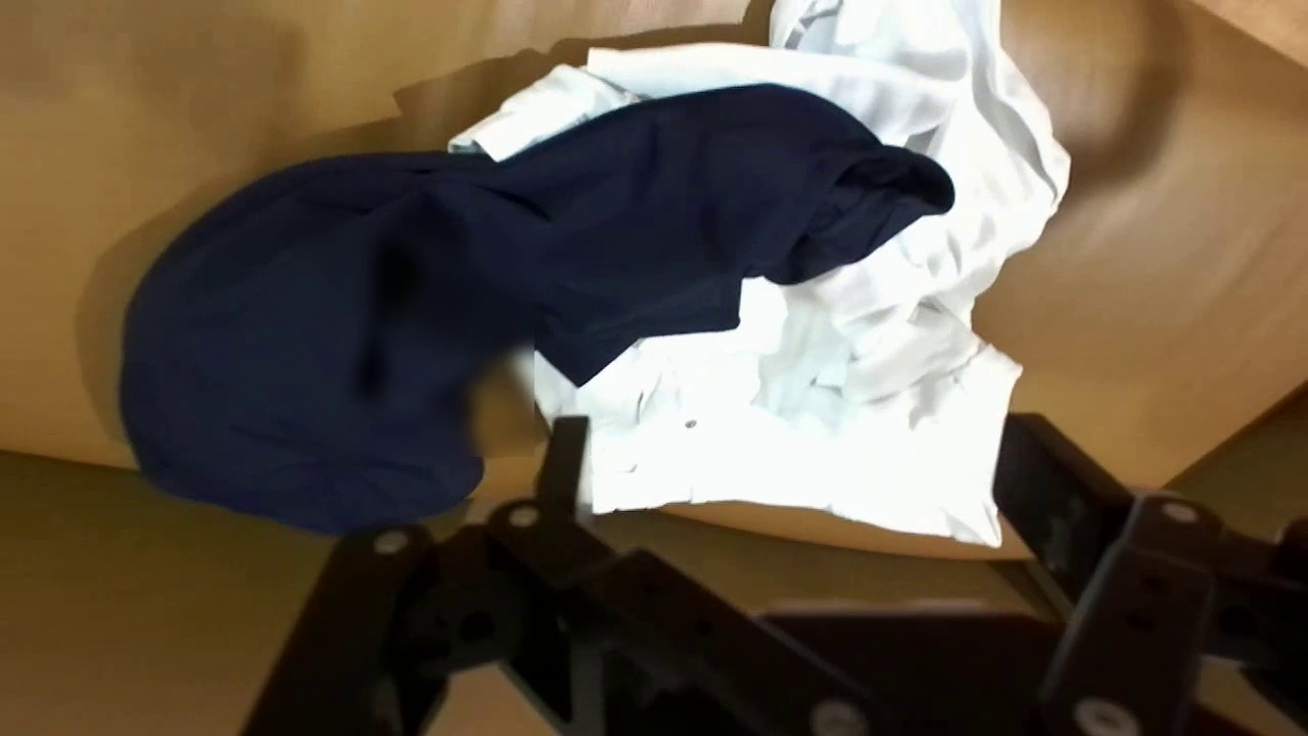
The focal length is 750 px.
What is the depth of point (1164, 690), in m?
0.074
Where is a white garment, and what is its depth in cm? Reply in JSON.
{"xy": [829, 407], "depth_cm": 48.4}
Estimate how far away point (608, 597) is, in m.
0.089
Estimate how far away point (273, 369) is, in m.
0.307
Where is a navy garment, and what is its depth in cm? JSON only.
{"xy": [383, 267], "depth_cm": 30.8}
